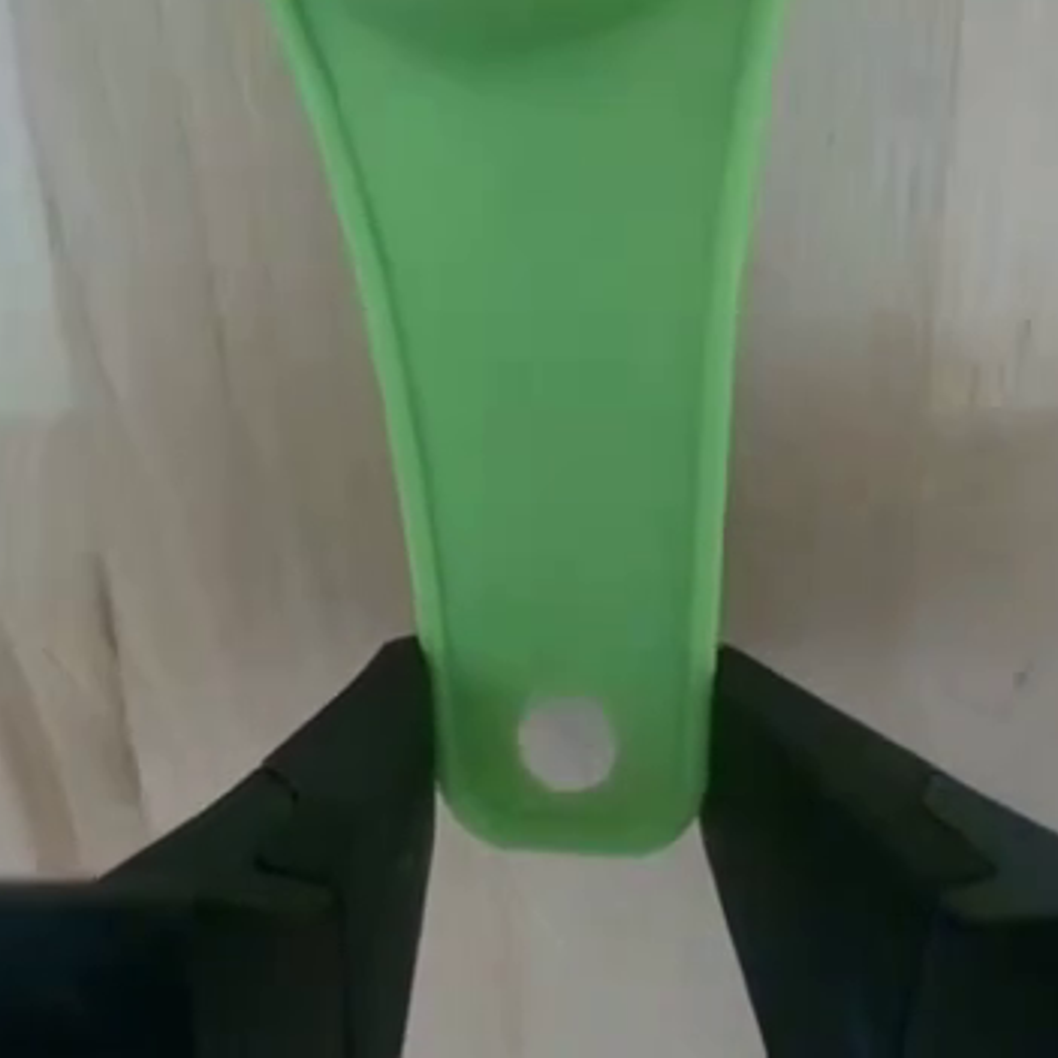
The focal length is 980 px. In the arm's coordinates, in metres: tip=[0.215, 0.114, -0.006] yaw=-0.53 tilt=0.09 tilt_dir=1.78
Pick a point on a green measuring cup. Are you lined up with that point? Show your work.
Green measuring cup: pixel (532, 97)
Going straight down, the gripper lands at: (568, 684)
Gap right in the image ~ -0.005 m
Gap up in the image ~ 0.060 m
Image right, in the arm's axes = (cos(yaw), sin(yaw)) = (cos(-0.53), sin(-0.53)) = (0.863, -0.506)
Image up, in the arm's axes = (-sin(yaw), cos(yaw)) = (0.506, 0.863)
Move = gap right * image right + gap up * image up = -0.005 * (0.863, -0.506) + 0.060 * (0.506, 0.863) = (0.026, 0.054) m
New position = tip + move = (0.215, 0.114) + (0.026, 0.054) = (0.241, 0.168) m
Distance to move = sqrt(0.026**2 + 0.054**2) = 0.060 m
Lined up (within 0.02 m)? 0.060 >= 0.02, so no
